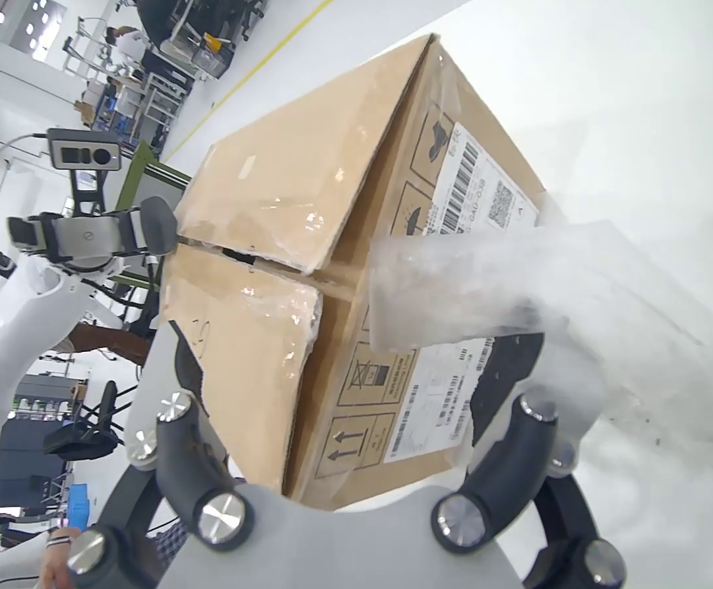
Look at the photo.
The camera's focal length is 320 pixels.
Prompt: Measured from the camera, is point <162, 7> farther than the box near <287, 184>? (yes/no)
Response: Yes

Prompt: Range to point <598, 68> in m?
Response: 0.2

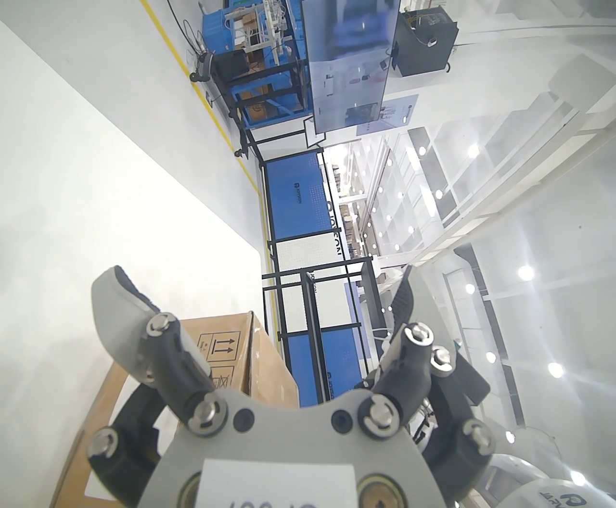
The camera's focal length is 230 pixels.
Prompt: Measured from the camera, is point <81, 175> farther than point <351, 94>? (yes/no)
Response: No

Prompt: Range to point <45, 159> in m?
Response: 0.2

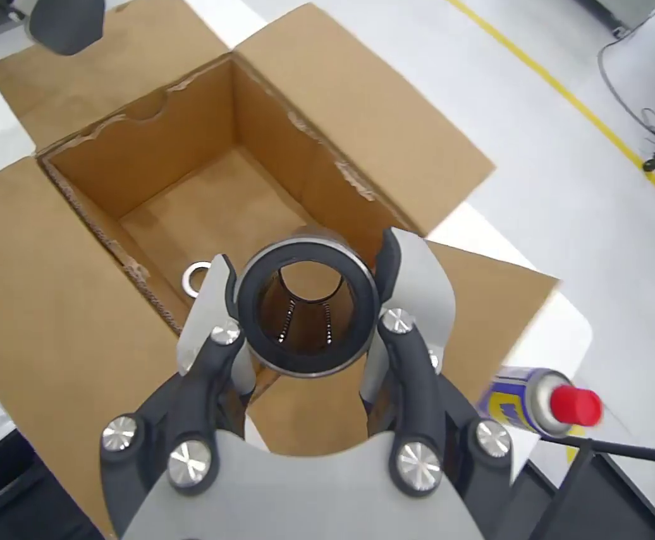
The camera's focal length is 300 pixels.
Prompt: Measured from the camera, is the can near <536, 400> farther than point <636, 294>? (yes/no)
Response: No

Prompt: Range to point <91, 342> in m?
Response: 0.2

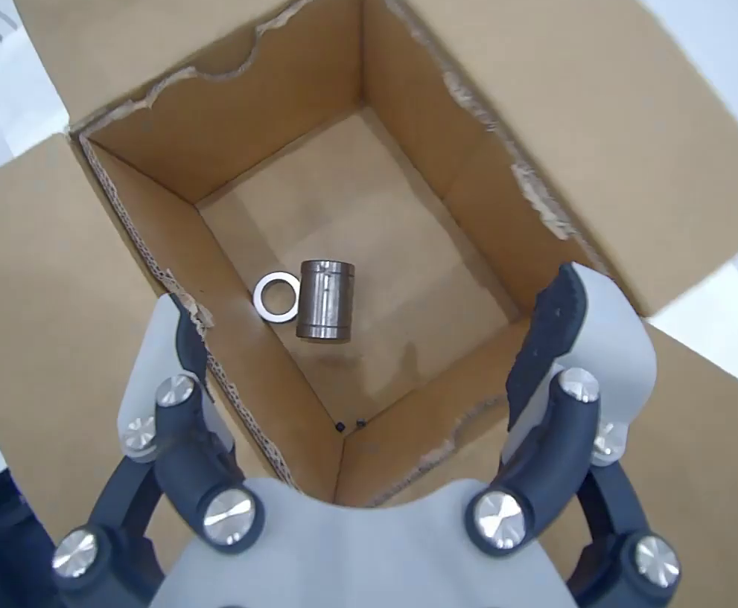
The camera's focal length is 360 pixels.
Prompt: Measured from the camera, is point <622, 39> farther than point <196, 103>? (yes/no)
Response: No

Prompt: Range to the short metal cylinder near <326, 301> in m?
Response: 0.3

